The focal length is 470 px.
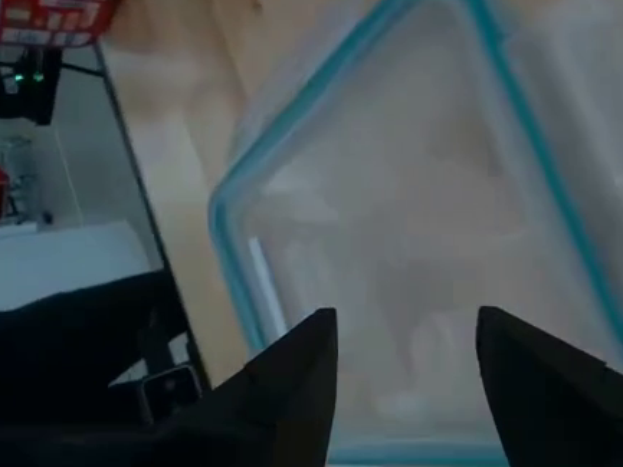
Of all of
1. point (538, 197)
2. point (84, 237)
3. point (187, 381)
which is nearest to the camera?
point (538, 197)

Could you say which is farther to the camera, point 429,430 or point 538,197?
point 429,430

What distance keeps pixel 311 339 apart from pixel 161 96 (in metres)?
0.35

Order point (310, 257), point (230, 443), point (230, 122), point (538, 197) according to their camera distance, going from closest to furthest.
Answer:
point (230, 443) → point (538, 197) → point (310, 257) → point (230, 122)

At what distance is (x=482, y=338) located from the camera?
0.317 ft

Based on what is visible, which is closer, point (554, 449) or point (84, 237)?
point (554, 449)

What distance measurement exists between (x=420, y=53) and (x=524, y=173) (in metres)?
0.06

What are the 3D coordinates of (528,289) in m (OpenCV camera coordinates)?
(0.077, 0.020, 0.157)

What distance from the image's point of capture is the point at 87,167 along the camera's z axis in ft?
10.24

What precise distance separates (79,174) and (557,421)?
3.59 m

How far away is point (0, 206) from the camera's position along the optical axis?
12.635 feet

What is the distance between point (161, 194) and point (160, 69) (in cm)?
10.4

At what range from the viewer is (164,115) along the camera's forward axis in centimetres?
38.8

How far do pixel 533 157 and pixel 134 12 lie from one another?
1.196ft

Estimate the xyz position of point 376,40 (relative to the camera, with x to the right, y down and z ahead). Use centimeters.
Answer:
(2.7, -8.1, 19.5)

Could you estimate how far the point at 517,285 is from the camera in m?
0.16

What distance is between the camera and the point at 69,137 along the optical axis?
3.32 metres

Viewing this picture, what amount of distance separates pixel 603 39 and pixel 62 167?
12.702ft

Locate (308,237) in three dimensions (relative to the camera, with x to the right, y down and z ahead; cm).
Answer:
(-0.1, 0.2, 25.8)

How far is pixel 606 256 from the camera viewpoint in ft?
0.44

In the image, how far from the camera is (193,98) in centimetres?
34.1

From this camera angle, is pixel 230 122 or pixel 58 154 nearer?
pixel 230 122

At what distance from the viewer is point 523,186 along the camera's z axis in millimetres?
152
